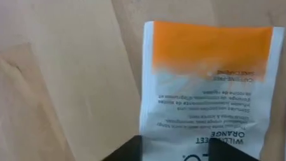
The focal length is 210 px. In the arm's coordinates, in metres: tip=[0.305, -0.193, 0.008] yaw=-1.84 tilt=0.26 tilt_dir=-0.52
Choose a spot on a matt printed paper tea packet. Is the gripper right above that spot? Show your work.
Matt printed paper tea packet: pixel (208, 98)
Where the gripper would land: (177, 146)
Error right in the picture ≈ 0.015 m
Error up in the picture ≈ 0.026 m
Picture right, in the arm's axes = (cos(yaw), sin(yaw)) = (cos(-1.84), sin(-1.84)) = (-0.266, -0.964)
Picture up, in the arm's axes = (-sin(yaw), cos(yaw)) = (0.964, -0.266)
Move = error right × picture right + error up × picture up = 0.015 × (-0.266, -0.964) + 0.026 × (0.964, -0.266) = (0.021, -0.021) m
Goal = tip + move = (0.305, -0.193) + (0.021, -0.021) = (0.326, -0.214) m
Distance to move = √(0.021² + (-0.021)²) = 0.030 m
Lined up (within 0.02 m)? 0.030 ≥ 0.02, so no
